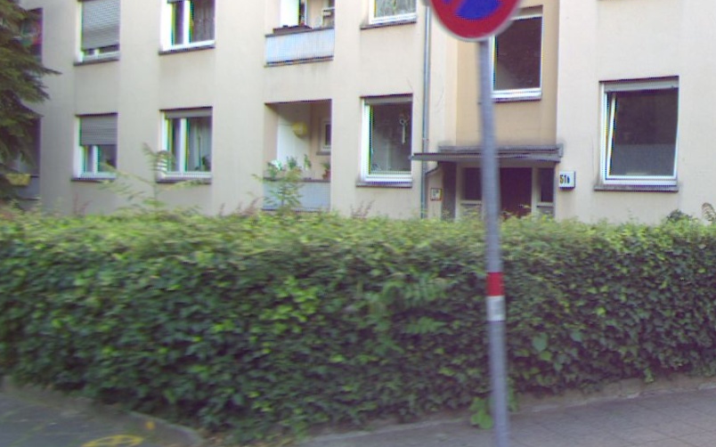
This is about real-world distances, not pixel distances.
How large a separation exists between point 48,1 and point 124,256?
21.2 metres

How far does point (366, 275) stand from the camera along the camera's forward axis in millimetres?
5425

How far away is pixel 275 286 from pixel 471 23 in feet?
7.25

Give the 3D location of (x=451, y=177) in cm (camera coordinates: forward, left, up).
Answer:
(1510, -162, 75)

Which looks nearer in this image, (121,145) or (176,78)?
(176,78)

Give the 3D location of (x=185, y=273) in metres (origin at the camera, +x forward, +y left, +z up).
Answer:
(5.20, 0.91, -0.26)

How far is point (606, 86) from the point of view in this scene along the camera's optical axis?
12.8 m

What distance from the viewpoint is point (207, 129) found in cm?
1980

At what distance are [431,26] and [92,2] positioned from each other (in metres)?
21.3

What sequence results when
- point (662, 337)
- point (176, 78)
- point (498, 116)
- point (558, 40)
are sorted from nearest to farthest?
point (662, 337) < point (558, 40) < point (498, 116) < point (176, 78)

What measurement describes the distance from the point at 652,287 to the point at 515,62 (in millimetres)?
10667

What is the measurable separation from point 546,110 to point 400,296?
8855 mm

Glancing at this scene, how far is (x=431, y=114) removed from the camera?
1505cm

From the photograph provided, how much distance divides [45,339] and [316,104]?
13265mm

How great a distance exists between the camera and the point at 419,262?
18.0ft

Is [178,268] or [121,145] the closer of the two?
[178,268]

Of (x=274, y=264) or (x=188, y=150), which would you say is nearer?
(x=274, y=264)

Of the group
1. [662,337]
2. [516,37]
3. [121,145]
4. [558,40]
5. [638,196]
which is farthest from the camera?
[121,145]

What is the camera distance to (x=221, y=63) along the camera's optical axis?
1949cm

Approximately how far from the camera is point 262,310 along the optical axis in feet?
17.3

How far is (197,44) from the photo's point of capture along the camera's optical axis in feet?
65.9

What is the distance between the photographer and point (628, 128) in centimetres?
1421

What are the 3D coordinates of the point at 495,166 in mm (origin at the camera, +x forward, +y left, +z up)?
(14570, -2301, 904)
